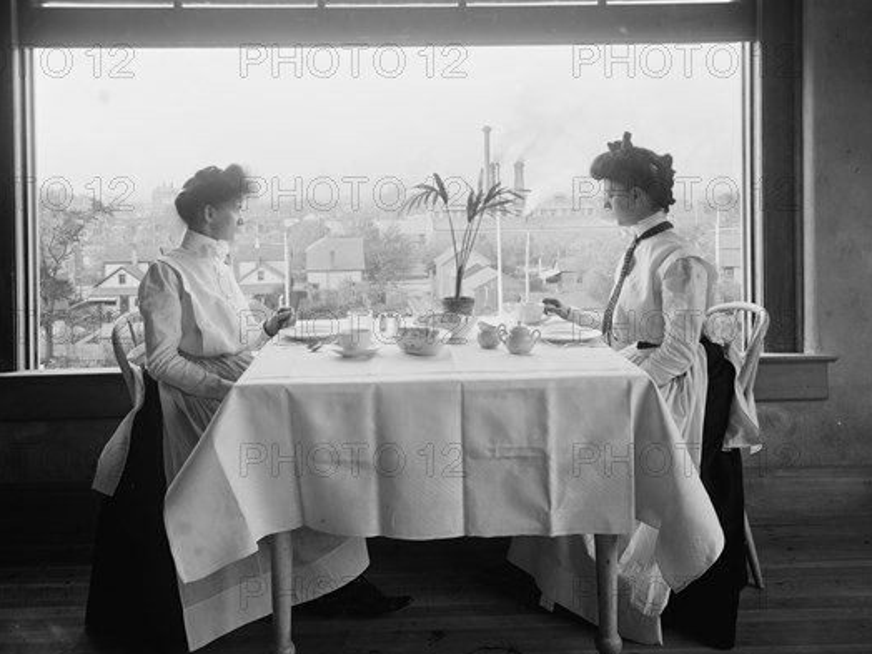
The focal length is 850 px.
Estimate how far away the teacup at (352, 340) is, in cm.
233.8
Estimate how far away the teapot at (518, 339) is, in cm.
238.3
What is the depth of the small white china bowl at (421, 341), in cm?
238.3
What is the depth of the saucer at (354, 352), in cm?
235.2
